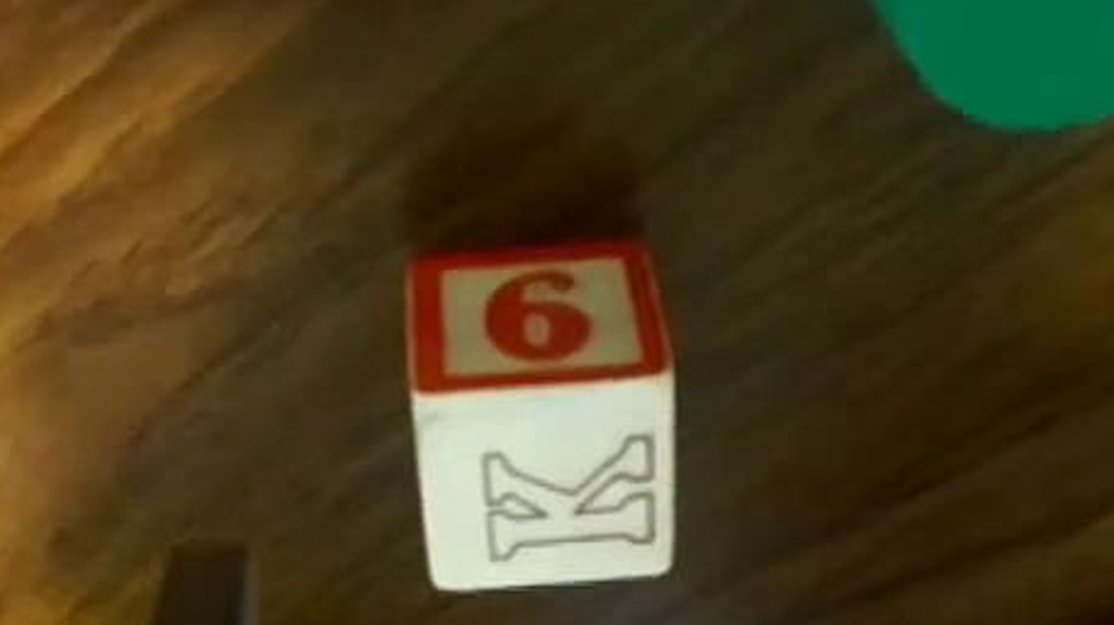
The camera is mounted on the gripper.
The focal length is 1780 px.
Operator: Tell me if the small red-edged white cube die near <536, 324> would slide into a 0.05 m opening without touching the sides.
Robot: Yes.
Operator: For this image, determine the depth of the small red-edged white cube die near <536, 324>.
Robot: Depth: 0.208 m.
